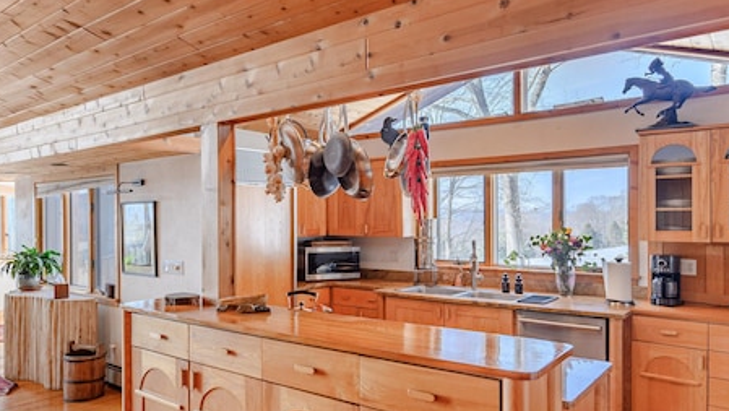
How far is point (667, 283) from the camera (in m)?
3.729
